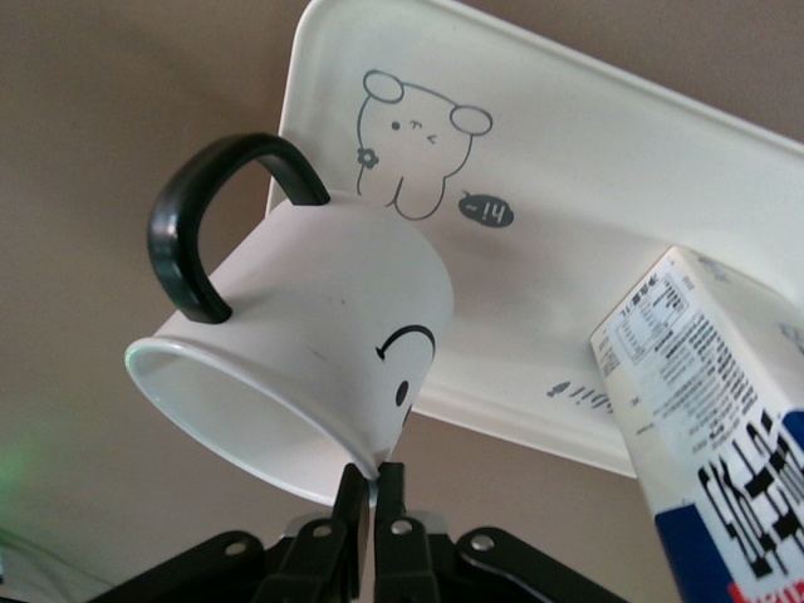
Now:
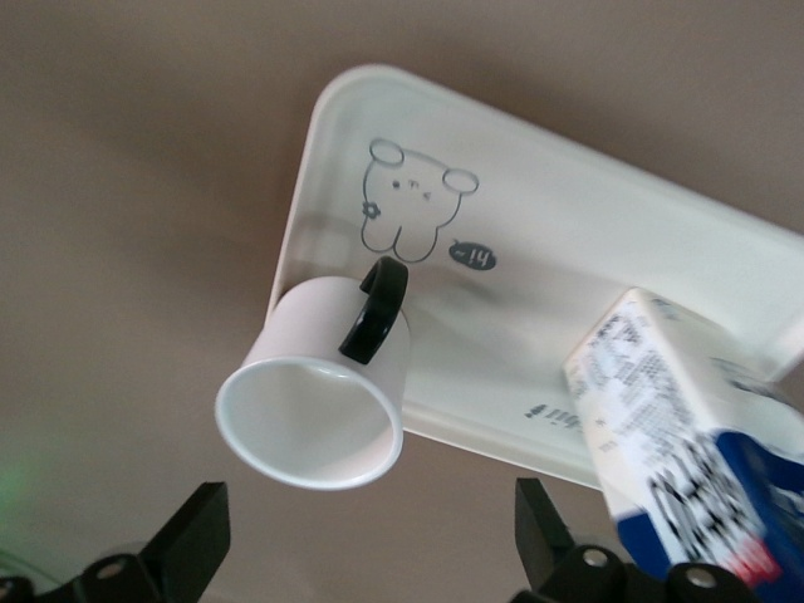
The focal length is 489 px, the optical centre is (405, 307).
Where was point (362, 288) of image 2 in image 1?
moved
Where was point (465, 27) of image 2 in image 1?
out of view
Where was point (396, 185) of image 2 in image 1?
[395, 126]
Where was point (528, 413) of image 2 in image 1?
[549, 392]
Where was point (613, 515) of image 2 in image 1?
[653, 510]
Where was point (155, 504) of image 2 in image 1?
[154, 487]
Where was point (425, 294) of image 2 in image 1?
hidden
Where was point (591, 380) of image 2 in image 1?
[624, 353]
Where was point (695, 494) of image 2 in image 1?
[759, 488]
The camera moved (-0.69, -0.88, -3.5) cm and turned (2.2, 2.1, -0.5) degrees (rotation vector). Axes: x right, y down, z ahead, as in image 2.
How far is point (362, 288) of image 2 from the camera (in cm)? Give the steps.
Match in image 1: it moved, so can't triangulate
Depth ≈ 27.5 cm
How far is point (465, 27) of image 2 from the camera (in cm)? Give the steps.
Match in image 1: out of view, so can't triangulate
Depth ≈ 21.8 cm
